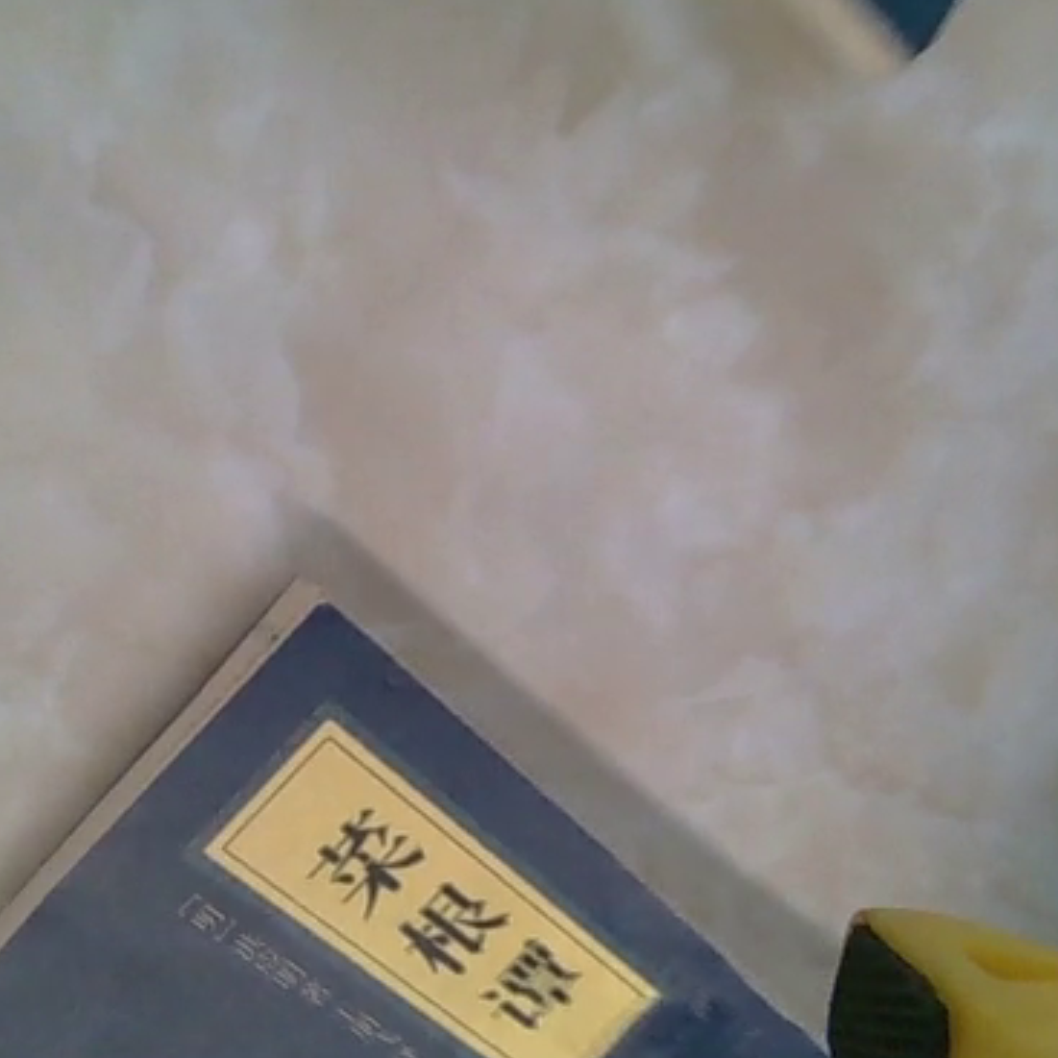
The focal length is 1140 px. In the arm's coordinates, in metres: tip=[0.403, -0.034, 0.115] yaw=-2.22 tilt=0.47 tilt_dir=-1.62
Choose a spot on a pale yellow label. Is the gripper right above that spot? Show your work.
Pale yellow label: at (433, 906)
Going straight down, the gripper lands at: (157, 638)
Gap right in the image ≈ 0.046 m
Gap up in the image ≈ -0.052 m
Image right, in the arm's axes = (cos(yaw), sin(yaw)) = (cos(-2.22), sin(-2.22)) = (-0.605, -0.797)
Image up, in the arm's axes = (-sin(yaw), cos(yaw)) = (0.797, -0.605)
Move = gap right × image right + gap up × image up = 0.046 × (-0.605, -0.797) + (-0.052) × (0.797, -0.605) = (-0.069, -0.005) m
Target = tip + move = (0.403, -0.034) + (-0.069, -0.005) = (0.334, -0.039) m
Distance to move = √((-0.069)² + (-0.005)²) = 0.069 m
Lined up (within 0.02 m)? 0.069 ≥ 0.02, so no
